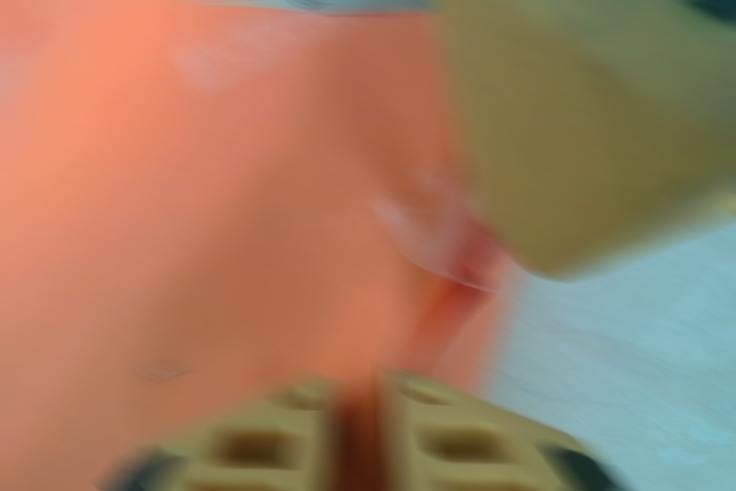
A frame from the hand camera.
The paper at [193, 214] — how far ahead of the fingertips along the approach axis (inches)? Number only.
2.1

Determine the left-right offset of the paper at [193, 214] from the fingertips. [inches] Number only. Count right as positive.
-1.9

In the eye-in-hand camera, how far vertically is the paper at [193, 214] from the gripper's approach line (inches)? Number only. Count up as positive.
0.6

